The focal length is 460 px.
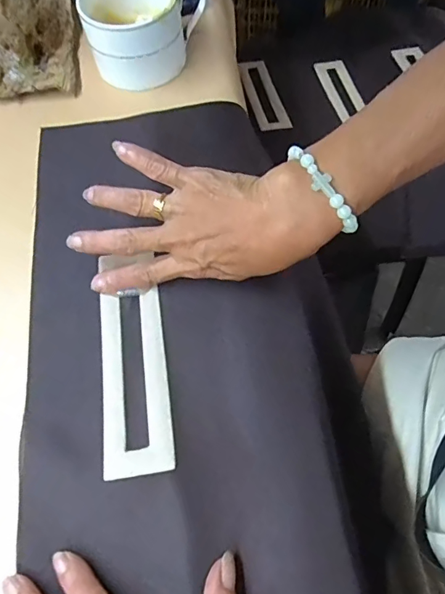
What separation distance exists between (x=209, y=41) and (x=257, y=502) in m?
0.417

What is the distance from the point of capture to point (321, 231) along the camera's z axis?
0.264 meters

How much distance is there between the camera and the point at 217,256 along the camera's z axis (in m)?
0.285

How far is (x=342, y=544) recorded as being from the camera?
249 millimetres

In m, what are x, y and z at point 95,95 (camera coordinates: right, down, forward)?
(-0.115, -0.183, 0.421)

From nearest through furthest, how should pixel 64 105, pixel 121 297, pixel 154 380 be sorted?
pixel 154 380 → pixel 121 297 → pixel 64 105

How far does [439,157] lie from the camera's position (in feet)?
0.871

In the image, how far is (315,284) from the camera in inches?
17.67

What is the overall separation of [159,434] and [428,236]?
457 millimetres

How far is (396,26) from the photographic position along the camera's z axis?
73.5 centimetres

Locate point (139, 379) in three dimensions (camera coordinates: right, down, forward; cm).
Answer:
(-5.3, 5.3, 29.4)

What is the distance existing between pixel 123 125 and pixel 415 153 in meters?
0.258

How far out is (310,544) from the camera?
0.811ft

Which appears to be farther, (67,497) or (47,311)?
(47,311)

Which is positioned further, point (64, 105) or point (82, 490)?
point (64, 105)

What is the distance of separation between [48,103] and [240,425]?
328 mm

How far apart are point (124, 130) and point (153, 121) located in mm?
26

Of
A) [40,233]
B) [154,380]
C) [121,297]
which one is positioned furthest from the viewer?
[40,233]

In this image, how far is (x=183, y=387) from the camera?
0.290 meters

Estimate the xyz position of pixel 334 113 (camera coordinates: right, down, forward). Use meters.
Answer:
(0.147, -0.240, 0.599)

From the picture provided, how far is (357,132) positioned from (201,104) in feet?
0.625

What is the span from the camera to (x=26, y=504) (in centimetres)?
26.2

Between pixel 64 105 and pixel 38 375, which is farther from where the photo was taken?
pixel 64 105
